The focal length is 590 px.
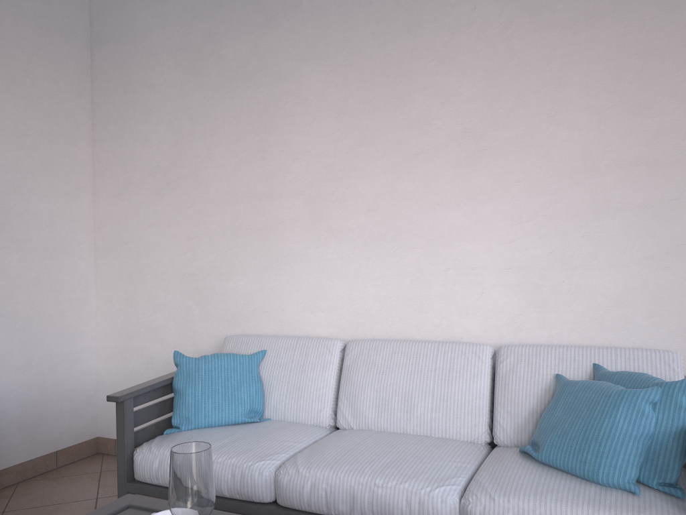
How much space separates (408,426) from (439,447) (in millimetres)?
223

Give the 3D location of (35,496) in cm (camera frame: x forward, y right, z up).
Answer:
(292, -151, -117)

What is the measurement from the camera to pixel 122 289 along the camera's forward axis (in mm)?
3498

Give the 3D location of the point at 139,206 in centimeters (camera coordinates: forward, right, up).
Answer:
(344, -118, 29)

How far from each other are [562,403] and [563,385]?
85mm

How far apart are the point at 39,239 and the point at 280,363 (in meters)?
1.58

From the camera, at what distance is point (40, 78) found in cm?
329

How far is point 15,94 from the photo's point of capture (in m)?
3.15

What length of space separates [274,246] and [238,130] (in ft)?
2.15

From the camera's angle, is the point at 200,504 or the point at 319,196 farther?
the point at 319,196

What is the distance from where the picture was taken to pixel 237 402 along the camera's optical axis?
259 centimetres

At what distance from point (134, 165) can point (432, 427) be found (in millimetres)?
2264

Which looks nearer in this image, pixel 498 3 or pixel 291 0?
pixel 498 3

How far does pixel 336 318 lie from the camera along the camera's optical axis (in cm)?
290

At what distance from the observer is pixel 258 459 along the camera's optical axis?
7.18 ft

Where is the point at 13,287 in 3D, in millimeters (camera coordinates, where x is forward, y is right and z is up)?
(3110, -1727, -156)

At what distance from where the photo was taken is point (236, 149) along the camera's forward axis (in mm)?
3150

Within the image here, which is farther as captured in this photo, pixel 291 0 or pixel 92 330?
pixel 92 330

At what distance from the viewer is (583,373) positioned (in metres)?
2.20

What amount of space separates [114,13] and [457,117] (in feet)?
7.29

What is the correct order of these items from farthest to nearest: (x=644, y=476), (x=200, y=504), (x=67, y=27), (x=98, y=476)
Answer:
(x=67, y=27), (x=98, y=476), (x=644, y=476), (x=200, y=504)

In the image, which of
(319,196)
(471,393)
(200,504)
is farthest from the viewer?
(319,196)

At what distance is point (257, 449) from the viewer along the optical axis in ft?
7.44
